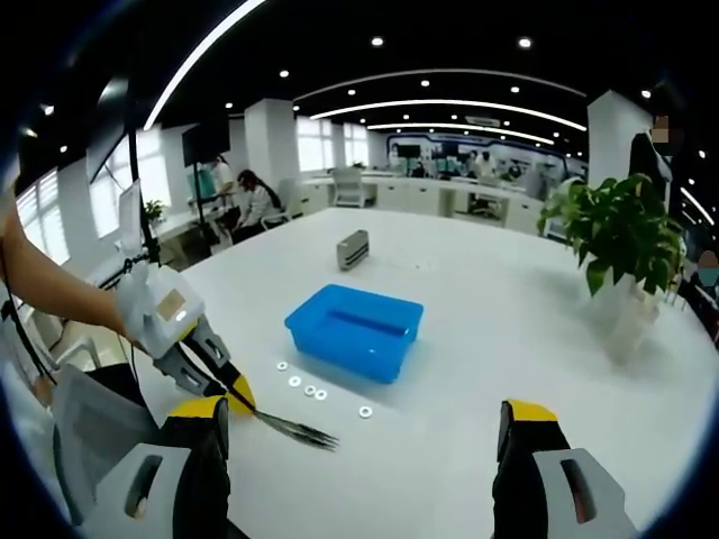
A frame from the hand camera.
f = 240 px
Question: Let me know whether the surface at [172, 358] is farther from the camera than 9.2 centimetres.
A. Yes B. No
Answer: A

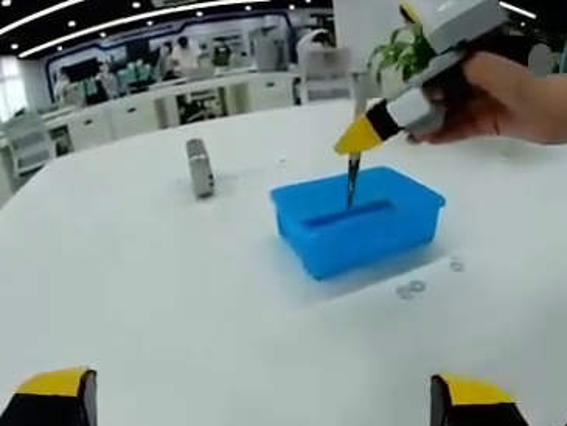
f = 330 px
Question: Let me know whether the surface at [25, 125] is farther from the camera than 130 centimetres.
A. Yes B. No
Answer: A

